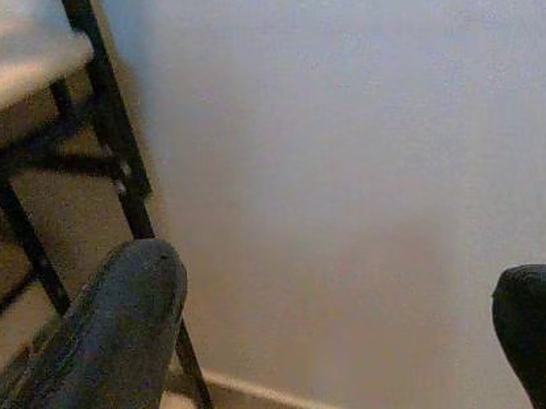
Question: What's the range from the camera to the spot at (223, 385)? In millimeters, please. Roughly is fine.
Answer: Approximately 886 mm.

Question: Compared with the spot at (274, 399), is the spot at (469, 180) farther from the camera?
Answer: no

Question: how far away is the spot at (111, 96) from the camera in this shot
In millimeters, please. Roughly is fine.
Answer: It's 546 mm away.

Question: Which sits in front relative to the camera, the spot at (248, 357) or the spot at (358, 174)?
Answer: It's the spot at (358, 174).

